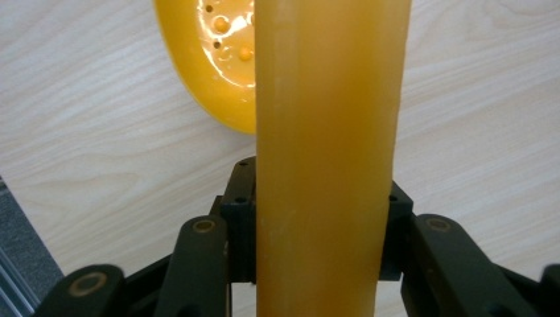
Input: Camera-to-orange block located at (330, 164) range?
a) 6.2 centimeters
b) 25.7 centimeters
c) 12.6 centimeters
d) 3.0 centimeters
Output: a
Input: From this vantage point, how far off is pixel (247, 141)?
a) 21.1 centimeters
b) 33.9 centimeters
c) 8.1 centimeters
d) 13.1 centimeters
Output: a
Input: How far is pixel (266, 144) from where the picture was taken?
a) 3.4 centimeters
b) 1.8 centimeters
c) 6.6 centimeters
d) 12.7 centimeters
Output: c
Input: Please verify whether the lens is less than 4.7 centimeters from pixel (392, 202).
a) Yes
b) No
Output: b
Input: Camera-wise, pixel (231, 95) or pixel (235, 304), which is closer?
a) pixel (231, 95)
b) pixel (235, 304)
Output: a
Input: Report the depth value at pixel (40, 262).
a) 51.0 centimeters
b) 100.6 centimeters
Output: b
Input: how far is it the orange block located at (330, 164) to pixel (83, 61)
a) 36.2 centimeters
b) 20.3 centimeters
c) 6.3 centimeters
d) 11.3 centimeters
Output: b
